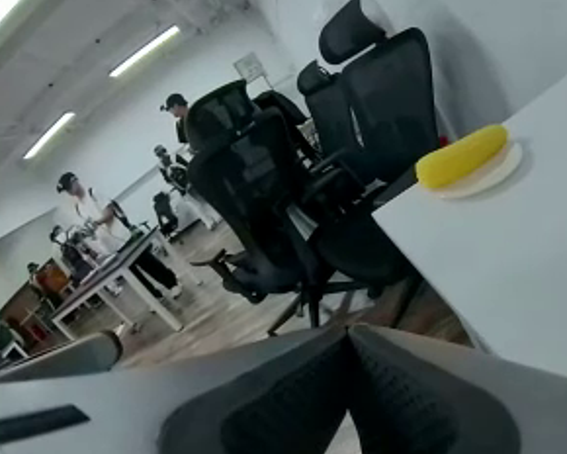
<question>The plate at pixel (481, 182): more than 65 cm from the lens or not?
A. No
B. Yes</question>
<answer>A</answer>
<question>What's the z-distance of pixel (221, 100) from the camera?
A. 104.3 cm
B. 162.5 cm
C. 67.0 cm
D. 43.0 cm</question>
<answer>A</answer>
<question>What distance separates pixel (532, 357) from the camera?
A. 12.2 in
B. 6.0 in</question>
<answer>B</answer>
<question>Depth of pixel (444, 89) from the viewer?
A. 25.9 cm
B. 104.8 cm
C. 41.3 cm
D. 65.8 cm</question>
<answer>B</answer>
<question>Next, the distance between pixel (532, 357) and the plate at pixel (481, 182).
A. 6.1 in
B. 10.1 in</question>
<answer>B</answer>
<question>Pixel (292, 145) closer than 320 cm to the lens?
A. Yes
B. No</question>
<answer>A</answer>
